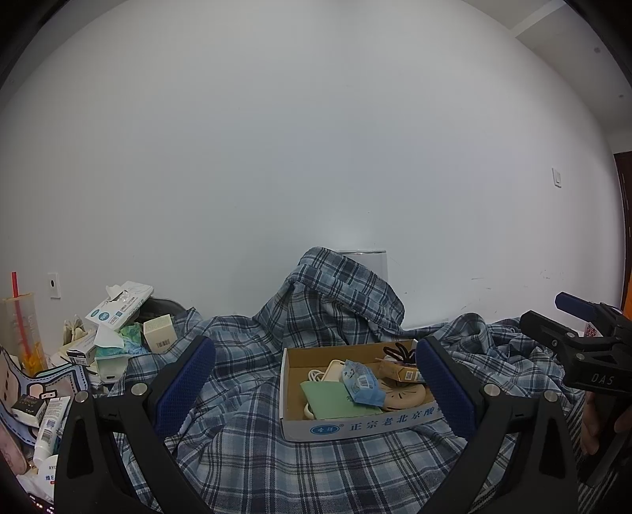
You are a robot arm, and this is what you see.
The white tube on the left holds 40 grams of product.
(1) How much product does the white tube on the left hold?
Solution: 40 grams
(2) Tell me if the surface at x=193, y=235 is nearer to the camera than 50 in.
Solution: Yes
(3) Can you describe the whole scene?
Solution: A gripper with dark blue pads reaches toward a surface covered in rumpled plaid fabric, with an open box of assorted items in the middle. Clutter such as tissues, a white tube and a cup with a red straw is piled on the left, and another gripper is held by a hand on the right. A plain pale wall fills the background.
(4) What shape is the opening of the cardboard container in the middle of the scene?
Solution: It is roughly rectangular.
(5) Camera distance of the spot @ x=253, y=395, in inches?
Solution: 11.2 in
